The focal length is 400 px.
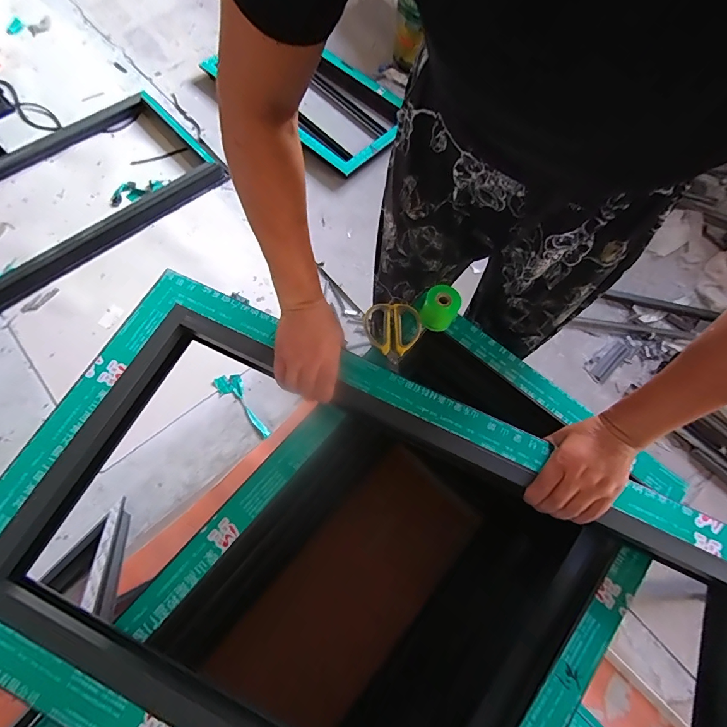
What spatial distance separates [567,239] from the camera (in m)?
0.49

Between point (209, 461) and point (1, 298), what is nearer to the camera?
point (209, 461)

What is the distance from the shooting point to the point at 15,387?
1.28 m

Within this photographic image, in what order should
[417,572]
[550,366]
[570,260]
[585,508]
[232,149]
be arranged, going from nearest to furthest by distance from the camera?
[232,149], [585,508], [570,260], [417,572], [550,366]

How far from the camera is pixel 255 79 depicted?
0.32m

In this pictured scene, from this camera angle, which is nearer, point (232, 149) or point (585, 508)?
point (232, 149)

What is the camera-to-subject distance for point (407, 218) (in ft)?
1.94

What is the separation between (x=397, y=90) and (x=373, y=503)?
1866mm

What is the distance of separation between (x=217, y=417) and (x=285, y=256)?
91.9 centimetres

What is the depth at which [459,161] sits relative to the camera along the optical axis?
1.494 feet

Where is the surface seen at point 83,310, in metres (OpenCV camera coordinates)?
(-0.968, -0.182, 1.370)

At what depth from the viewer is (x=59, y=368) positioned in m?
1.31

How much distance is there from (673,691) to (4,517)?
4.951 feet

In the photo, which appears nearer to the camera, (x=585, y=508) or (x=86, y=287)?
(x=585, y=508)

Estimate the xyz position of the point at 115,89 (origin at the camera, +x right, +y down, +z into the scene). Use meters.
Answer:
(-1.123, -1.243, 1.796)

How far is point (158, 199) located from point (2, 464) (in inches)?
40.97

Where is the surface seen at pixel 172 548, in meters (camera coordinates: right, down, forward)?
(-0.515, 0.497, 1.067)

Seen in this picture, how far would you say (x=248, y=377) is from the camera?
4.247ft

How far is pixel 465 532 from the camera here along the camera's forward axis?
3.499ft

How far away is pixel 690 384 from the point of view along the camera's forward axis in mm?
391

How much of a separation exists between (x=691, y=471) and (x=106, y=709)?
1559mm

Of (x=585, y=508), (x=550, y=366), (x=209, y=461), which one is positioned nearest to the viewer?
(x=585, y=508)

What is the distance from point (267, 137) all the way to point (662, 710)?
153.9 centimetres
